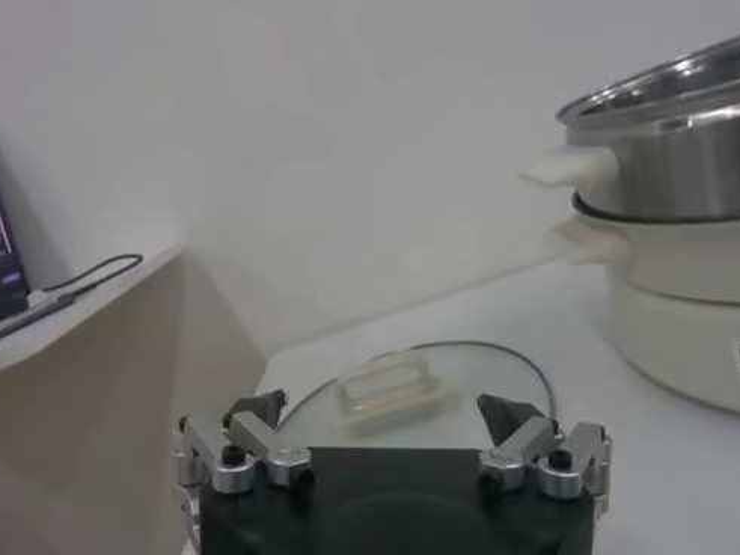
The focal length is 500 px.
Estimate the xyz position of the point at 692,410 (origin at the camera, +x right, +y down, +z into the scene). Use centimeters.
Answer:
(23.3, 9.6, 35.7)

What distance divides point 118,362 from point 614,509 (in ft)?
2.422

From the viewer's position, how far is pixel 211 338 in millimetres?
770

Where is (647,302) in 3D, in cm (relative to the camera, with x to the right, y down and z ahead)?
(20.1, 1.8, 35.9)

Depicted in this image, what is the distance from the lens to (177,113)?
68.8cm

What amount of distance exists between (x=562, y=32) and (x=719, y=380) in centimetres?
47.7

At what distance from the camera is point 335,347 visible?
0.687 m

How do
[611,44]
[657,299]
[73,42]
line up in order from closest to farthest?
[657,299] < [611,44] < [73,42]

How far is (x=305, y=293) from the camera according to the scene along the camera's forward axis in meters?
0.739

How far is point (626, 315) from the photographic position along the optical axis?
0.395m

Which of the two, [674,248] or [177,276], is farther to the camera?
[177,276]

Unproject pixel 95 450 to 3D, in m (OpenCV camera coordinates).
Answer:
(-0.471, 0.296, 0.837)

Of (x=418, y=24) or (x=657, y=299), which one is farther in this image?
(x=418, y=24)

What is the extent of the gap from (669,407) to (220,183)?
60.0cm

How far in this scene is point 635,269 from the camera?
13.78 inches

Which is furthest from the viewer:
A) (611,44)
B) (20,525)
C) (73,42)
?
(20,525)

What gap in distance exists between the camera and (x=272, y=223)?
0.717m

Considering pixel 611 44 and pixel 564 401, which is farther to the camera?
pixel 611 44

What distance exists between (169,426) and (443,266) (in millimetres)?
521

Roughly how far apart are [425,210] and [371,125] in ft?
0.447

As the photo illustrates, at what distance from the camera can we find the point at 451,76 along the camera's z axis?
0.646 m

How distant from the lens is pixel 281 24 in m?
0.647

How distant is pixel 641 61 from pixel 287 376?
23.84 inches
